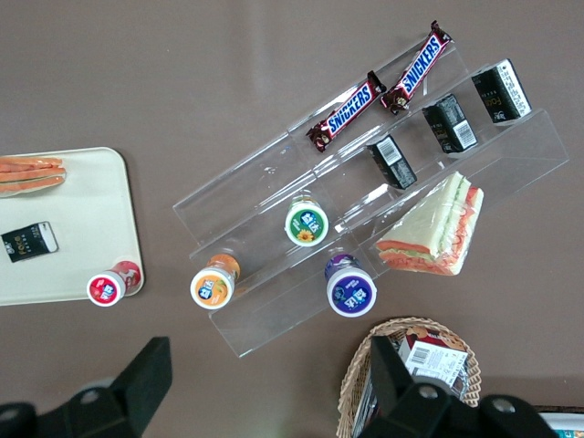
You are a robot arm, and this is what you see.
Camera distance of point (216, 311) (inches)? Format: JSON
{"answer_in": 21.5}
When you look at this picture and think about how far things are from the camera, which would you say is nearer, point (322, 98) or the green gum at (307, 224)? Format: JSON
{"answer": "green gum at (307, 224)"}
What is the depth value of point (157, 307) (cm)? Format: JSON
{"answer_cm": 64.8}
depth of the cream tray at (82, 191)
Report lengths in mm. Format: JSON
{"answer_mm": 612}
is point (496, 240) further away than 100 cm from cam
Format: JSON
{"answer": false}
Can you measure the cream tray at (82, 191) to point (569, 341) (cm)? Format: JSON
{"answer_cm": 92.6}
